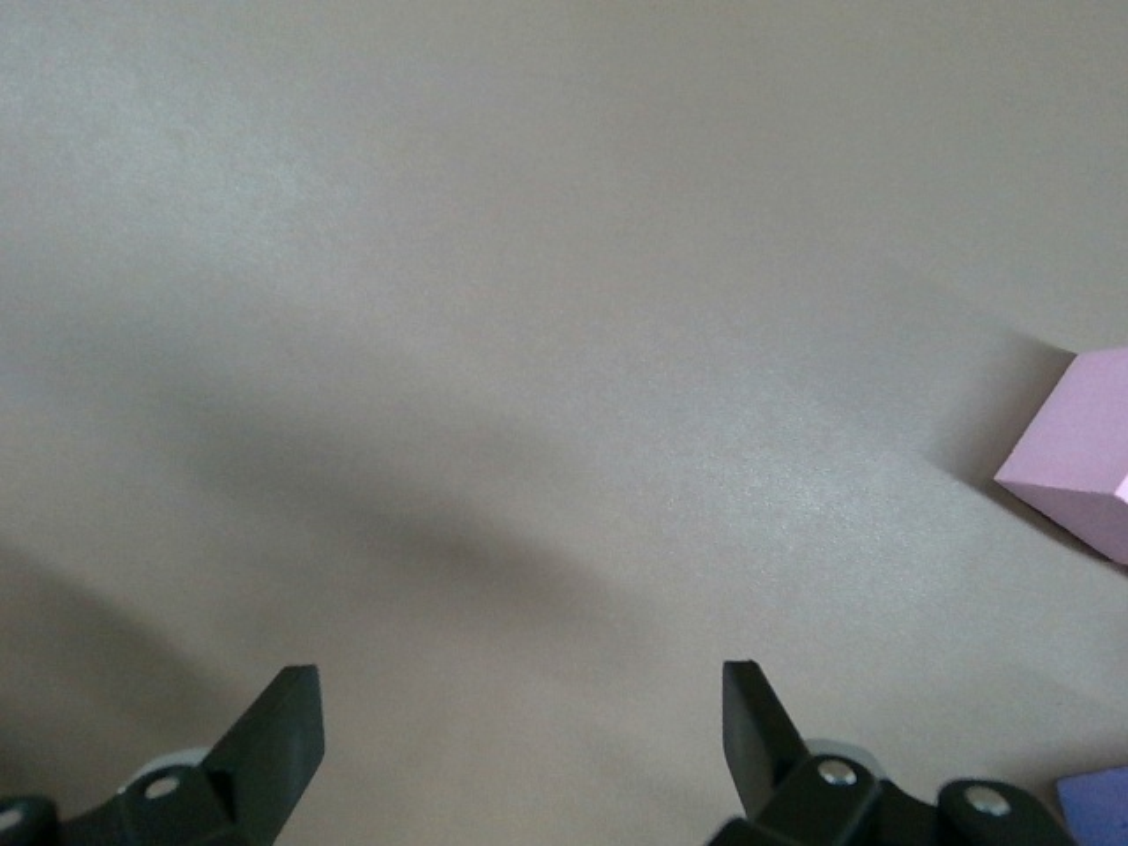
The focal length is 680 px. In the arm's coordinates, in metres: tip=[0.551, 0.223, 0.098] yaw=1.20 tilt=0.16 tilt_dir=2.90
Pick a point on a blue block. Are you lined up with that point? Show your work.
Blue block: pixel (1095, 797)
Where the gripper would land: (544, 589)
Offset right in the picture ≈ 0.205 m
Offset up in the picture ≈ -0.077 m
Picture right, in the arm's axes = (cos(yaw), sin(yaw)) = (cos(1.20), sin(1.20)) = (0.362, 0.932)
Picture up, in the arm's axes = (-sin(yaw), cos(yaw)) = (-0.932, 0.362)
Move = offset right × picture right + offset up × picture up = 0.205 × (0.362, 0.932) + (-0.077) × (-0.932, 0.362) = (0.146, 0.163) m
Goal = tip + move = (0.551, 0.223) + (0.146, 0.163) = (0.697, 0.386) m
Length of the move = √(0.146² + 0.163²) = 0.219 m
Lined up (within 0.02 m)? 0.219 ≥ 0.02, so no
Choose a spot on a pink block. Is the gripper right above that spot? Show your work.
Pink block: pixel (1067, 466)
Where the gripper would land: (544, 589)
Offset right in the picture ≈ 0.187 m
Offset up in the picture ≈ 0.047 m
Picture right, in the arm's axes = (cos(yaw), sin(yaw)) = (cos(1.20), sin(1.20)) = (0.362, 0.932)
Picture up, in the arm's axes = (-sin(yaw), cos(yaw)) = (-0.932, 0.362)
Move = offset right × picture right + offset up × picture up = 0.187 × (0.362, 0.932) + 0.047 × (-0.932, 0.362) = (0.024, 0.191) m
Goal = tip + move = (0.551, 0.223) + (0.024, 0.191) = (0.575, 0.414) m
Length of the move = √(0.024² + 0.191²) = 0.193 m
Lined up (within 0.02 m)? 0.193 ≥ 0.02, so no
